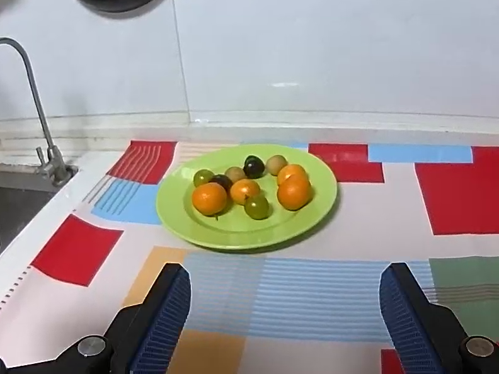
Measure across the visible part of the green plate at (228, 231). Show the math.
Real span: about 21.8 cm
Opposite edges: (157, 197), (336, 197)
Span in pixels = 336 - 157 = 179 px
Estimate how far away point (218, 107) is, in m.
0.58
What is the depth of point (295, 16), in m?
0.49
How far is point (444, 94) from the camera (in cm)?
51.6
